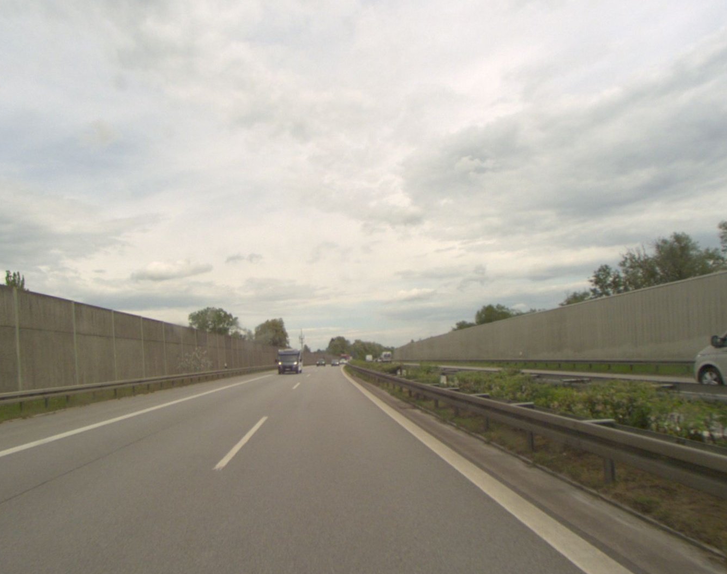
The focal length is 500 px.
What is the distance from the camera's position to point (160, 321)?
102 ft

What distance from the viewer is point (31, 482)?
6.16m

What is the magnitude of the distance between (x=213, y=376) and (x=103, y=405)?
74.0 ft

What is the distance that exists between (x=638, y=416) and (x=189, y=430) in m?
9.03

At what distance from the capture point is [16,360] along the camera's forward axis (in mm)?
15747

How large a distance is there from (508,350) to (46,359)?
4093cm

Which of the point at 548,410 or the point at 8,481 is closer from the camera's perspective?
the point at 8,481

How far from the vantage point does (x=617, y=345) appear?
3117 centimetres

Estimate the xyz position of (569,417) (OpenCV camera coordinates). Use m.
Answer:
(2.68, 1.76, 6.70)

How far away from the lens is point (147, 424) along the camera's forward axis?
11883 mm

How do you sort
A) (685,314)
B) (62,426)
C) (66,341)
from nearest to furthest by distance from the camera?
(62,426) → (66,341) → (685,314)

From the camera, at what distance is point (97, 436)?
1008cm

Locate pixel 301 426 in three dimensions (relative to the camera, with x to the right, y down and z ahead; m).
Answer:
(-1.55, 3.38, 11.48)

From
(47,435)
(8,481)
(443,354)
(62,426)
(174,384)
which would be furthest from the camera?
(443,354)

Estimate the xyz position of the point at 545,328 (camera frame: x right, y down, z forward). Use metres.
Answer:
(14.11, 3.63, 41.01)

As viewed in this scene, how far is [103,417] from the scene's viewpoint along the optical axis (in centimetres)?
1347

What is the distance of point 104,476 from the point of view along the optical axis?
6.55m

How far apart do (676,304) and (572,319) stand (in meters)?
10.3

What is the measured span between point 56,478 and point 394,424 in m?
7.49

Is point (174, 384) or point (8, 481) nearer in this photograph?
point (8, 481)

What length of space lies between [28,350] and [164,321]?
15448 millimetres

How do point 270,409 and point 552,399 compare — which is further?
point 270,409

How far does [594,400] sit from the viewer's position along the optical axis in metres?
7.23
